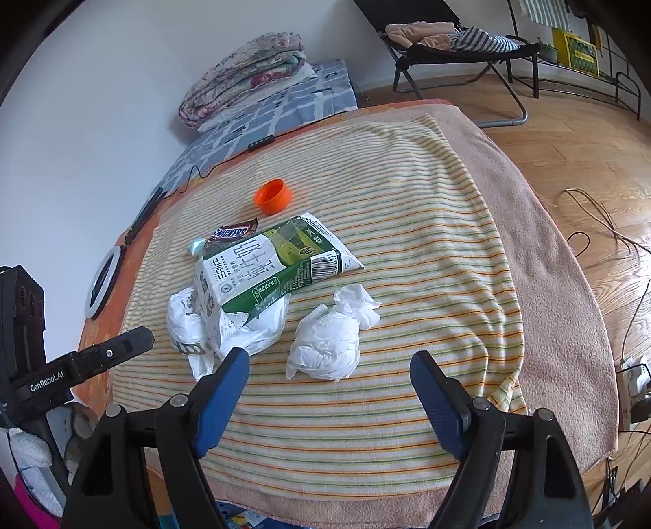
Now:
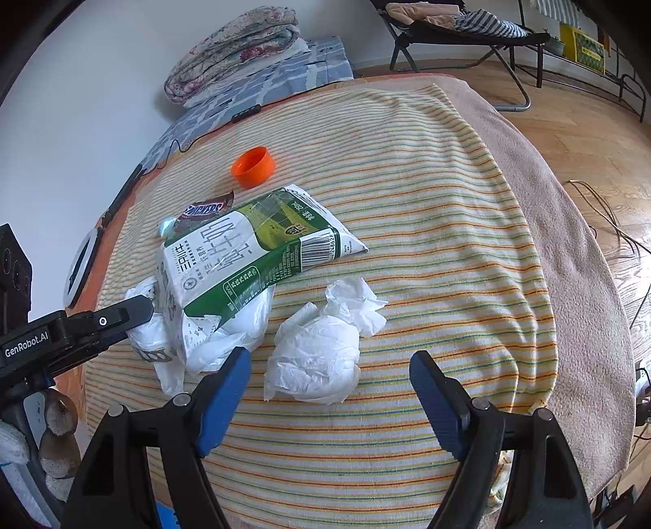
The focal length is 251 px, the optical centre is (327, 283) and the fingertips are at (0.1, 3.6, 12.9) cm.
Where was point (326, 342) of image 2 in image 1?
[334, 329]
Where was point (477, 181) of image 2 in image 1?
[458, 203]
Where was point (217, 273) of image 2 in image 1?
[247, 281]
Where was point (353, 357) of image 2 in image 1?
[354, 341]
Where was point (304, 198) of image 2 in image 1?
[315, 225]
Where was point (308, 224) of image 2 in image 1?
[317, 247]
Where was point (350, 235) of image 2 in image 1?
[350, 255]
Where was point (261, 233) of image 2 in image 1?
[281, 253]
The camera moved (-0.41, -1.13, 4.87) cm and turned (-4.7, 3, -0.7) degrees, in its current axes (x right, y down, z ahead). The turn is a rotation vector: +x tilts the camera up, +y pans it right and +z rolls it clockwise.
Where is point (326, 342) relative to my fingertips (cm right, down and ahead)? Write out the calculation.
Same point in image 1: (334, 329)
Lens distortion: small
Without the rotation = (334, 329) rotated by (4.7, -3, 0.7) degrees = (320, 308)
Disparity in y = 308 - 342 = -34 px
Pixels from centre = 308 - 283 = 25 px
Depth = (focal length * move down - pixels from centre * move ahead) / disparity = (251 * (-1.13) - 25 * 4.87) / (-34) = (-283.63 - 121.75) / (-34) = -405.38 / (-34) = 11.9 cm
Right of the camera = (x - centre x) * depth / focal length = (326 - 327) * 11.9 / 251 = 0.0 cm
Down from the camera = (y - centre y) * depth / focal length = (342 - 283) * 11.9 / 251 = 2.8 cm
Offset = (right, down, depth) - fingertips = (0.0, 2.8, 11.9) - (0.1, 3.6, 12.9) = (-0.1, -0.8, -1.0) cm
Between the fingers? maybe
